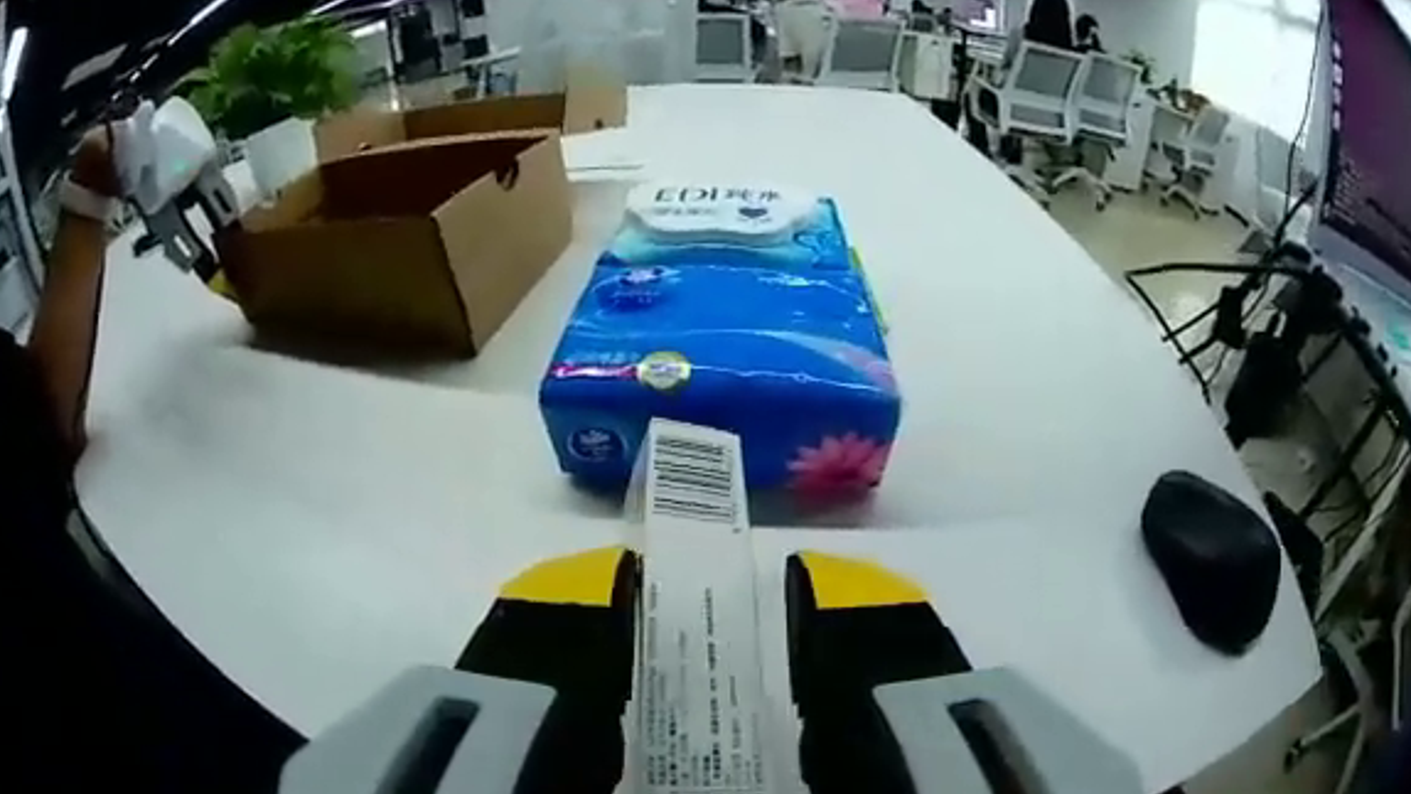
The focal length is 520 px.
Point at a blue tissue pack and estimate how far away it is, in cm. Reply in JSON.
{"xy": [728, 338], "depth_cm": 19.8}
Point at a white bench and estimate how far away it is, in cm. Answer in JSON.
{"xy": [360, 483], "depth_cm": 21.2}
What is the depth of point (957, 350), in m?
0.279
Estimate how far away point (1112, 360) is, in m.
0.258
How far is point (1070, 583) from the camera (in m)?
0.150
